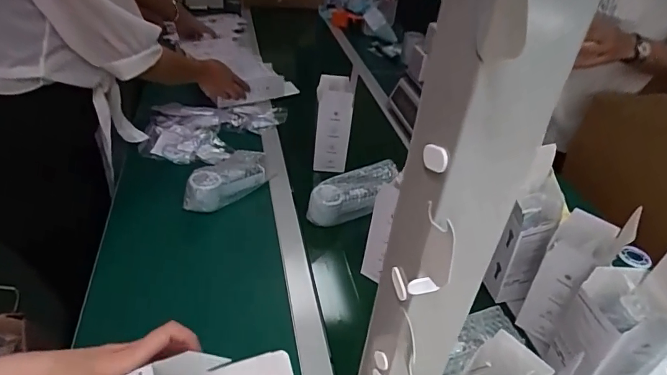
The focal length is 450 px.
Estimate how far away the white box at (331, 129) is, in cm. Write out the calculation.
Opposite edges: (336, 75), (331, 172)
Real span ≈ 21.0 cm
Span in pixels = sqrt((336 - 331)^2 + (172 - 75)^2) = 97 px
Depth = focal length * real span / span in pixels = 450 * 21.0 / 97 = 97.4 cm
